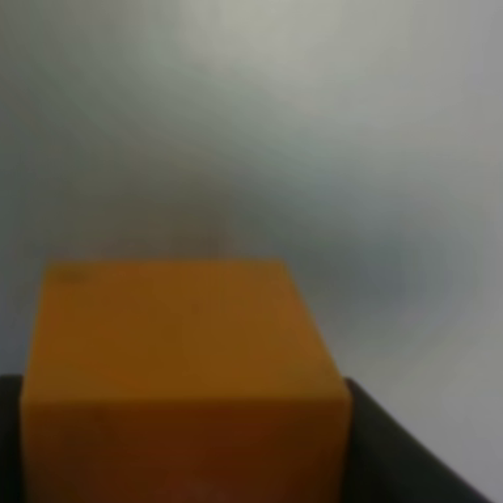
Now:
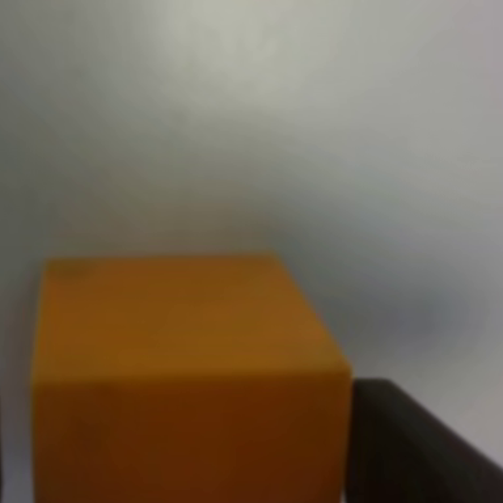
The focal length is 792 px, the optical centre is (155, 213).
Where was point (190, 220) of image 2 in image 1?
[218, 163]
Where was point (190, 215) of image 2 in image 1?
[218, 158]
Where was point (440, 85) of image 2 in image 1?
[451, 37]
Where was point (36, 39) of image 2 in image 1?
out of view
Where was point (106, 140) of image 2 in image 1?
[143, 87]
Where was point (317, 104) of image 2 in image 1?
[336, 54]
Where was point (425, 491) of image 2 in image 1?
on the gripper
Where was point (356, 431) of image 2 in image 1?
on the gripper
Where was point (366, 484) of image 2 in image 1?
on the gripper
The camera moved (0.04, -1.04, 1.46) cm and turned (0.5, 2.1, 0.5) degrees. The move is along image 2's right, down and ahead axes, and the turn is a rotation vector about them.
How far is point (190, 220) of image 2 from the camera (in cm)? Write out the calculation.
Match in image 1: (218, 163)
Lens distortion: small
With the camera's turn undone = (218, 163) rotated by (-0.5, -2.1, -0.5) degrees = (188, 170)
Parallax in y = 170 - 220 = -50 px
Pixels from centre = 170 - 213 = -43 px
Depth = (focal length * move down - pixels from centre * move ahead) / parallax = (792 * (-1.04) - (-43) * 1.46) / (-50) = (-823.68 - (-62.78)) / (-50) = -760.9 / (-50) = 15.2 cm
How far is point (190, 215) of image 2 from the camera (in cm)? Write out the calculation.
Match in image 1: (218, 158)
Lens distortion: small
With the camera's turn undone = (218, 158) rotated by (-0.5, -2.1, -0.5) degrees = (188, 165)
Parallax in y = 165 - 215 = -50 px
Pixels from centre = 165 - 213 = -48 px
Depth = (focal length * move down - pixels from centre * move ahead) / parallax = (792 * (-1.04) - (-48) * 1.46) / (-50) = (-823.68 - (-70.08)) / (-50) = -753.6 / (-50) = 15.1 cm
